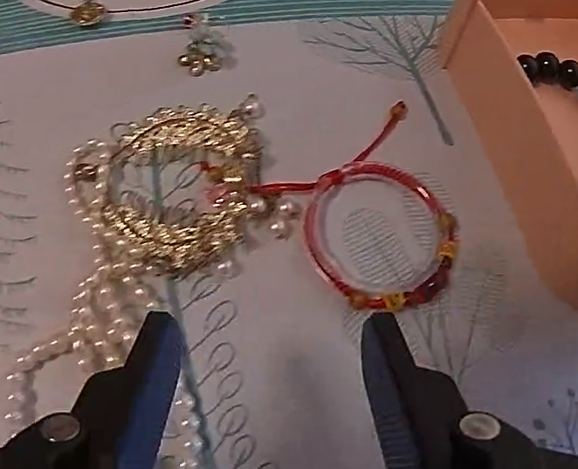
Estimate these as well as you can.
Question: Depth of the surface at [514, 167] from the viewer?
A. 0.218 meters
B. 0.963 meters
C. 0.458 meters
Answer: A.

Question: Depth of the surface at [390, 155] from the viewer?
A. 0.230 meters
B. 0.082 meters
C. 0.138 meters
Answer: A.

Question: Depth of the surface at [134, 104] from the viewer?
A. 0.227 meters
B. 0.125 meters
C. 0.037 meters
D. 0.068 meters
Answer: A.

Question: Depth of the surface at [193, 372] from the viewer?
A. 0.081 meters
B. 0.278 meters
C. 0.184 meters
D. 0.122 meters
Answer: C.

